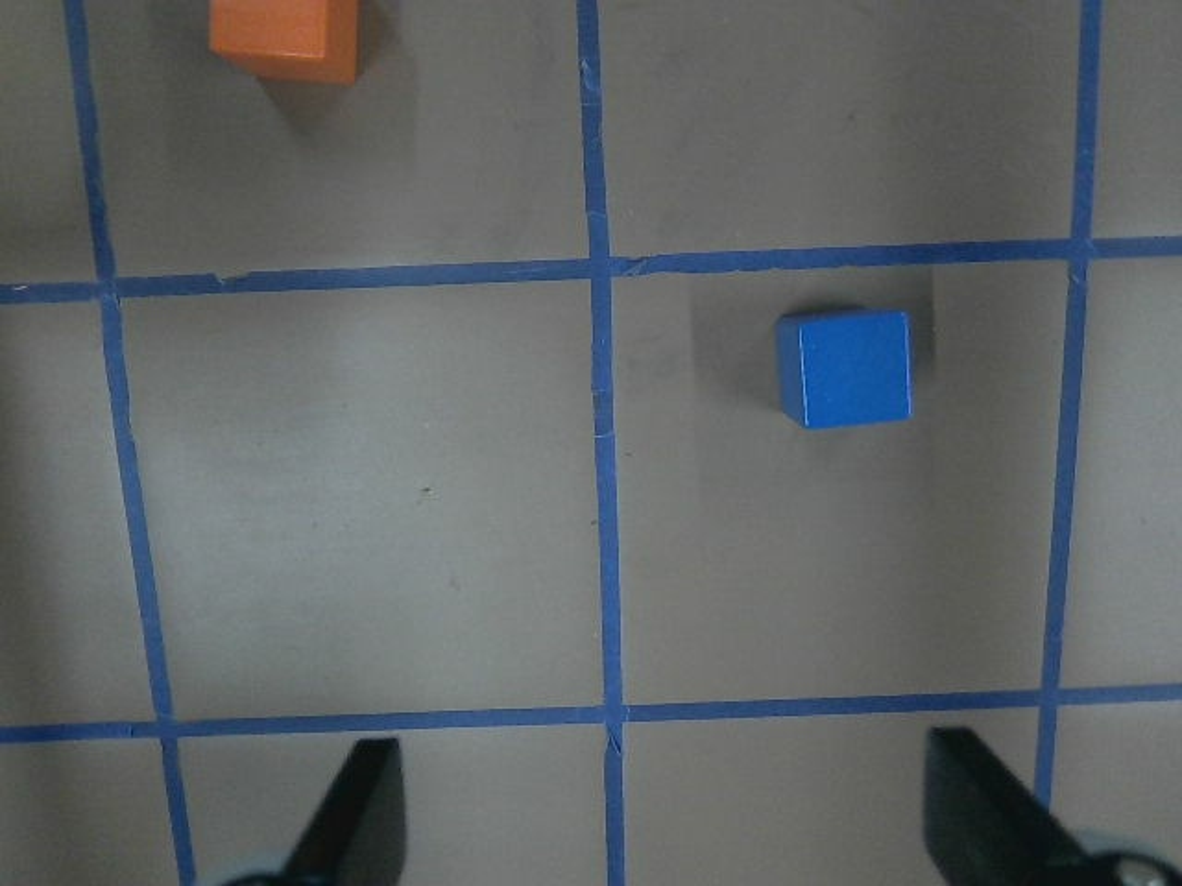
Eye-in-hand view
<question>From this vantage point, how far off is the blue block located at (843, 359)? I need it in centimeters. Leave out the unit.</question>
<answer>38.4</answer>
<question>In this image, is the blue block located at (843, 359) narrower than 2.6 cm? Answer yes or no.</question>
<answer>no</answer>
